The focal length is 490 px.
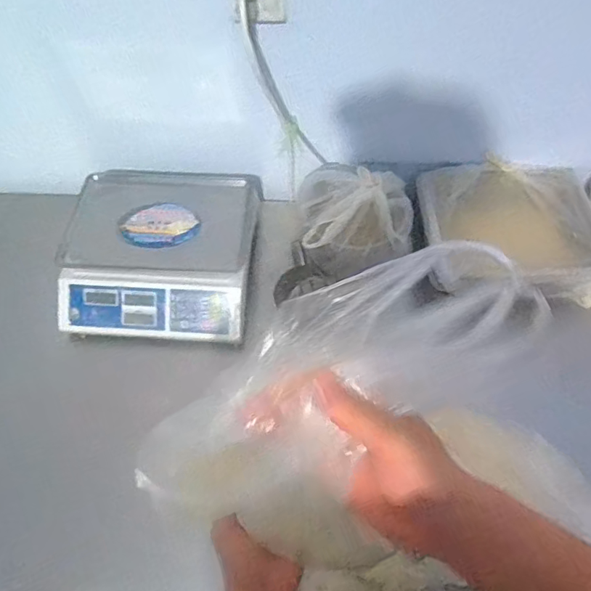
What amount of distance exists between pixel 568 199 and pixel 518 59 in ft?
0.946

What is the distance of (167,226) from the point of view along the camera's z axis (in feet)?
3.099

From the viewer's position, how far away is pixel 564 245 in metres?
0.956

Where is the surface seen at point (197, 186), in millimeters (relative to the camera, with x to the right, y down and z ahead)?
(-201, -224, 1013)

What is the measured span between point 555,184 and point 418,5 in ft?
1.432

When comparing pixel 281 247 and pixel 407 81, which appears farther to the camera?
pixel 281 247

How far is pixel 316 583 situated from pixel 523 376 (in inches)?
22.05

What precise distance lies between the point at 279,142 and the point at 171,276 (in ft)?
1.146

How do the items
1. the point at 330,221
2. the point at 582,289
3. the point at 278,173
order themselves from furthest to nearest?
the point at 278,173 > the point at 582,289 > the point at 330,221

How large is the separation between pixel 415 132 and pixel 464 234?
241 mm

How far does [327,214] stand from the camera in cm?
86.4

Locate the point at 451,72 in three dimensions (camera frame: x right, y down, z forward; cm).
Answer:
(29.0, -41.4, 91.5)

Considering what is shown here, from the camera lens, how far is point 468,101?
94.9cm

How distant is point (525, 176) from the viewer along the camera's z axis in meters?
1.002

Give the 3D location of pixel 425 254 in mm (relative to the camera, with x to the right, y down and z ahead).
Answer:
(72, -23, 274)

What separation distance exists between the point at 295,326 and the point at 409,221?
71.7cm

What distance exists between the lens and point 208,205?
97.3 centimetres

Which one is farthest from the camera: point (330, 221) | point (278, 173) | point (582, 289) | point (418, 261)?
point (278, 173)

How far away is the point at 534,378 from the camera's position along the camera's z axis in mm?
961

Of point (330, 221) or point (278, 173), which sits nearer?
point (330, 221)

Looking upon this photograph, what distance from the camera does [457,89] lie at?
0.939 metres

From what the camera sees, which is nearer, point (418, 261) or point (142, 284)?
point (418, 261)

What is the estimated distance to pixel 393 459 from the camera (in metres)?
0.308
